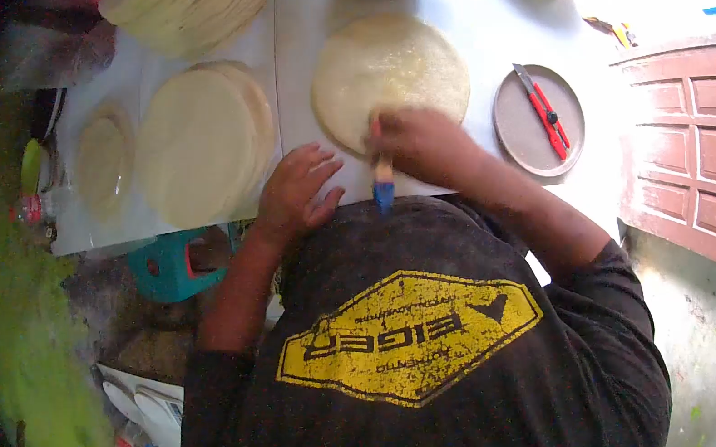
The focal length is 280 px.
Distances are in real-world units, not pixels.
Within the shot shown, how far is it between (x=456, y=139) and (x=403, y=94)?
13.4 cm

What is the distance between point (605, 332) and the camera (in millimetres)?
164

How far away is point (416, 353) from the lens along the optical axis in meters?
0.208

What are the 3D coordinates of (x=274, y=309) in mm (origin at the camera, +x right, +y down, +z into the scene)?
(-105, 106, 324)

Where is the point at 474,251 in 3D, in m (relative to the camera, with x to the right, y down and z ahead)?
(0.121, 0.028, 0.271)

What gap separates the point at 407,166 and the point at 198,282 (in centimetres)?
33.5

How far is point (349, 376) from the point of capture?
0.627 ft

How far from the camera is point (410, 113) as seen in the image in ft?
0.943

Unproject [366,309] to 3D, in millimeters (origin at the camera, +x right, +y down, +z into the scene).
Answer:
(7, 78, 246)

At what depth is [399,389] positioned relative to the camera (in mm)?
183

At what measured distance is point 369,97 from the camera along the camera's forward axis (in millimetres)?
361

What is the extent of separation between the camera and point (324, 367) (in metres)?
0.199

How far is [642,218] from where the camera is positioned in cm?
80.1

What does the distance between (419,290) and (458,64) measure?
33.4 centimetres

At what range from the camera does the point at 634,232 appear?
98.5 cm

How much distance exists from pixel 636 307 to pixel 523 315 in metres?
0.138
